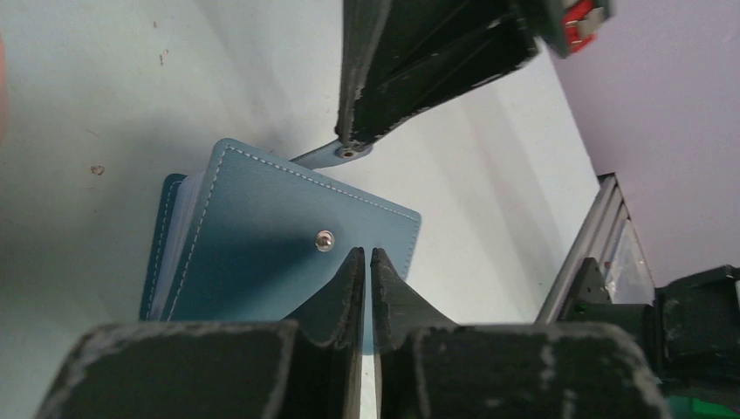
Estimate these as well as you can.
Prompt: Which way is the blue wallet near 240,265 from the gripper, left or right?
A. right
B. left
Response: B. left

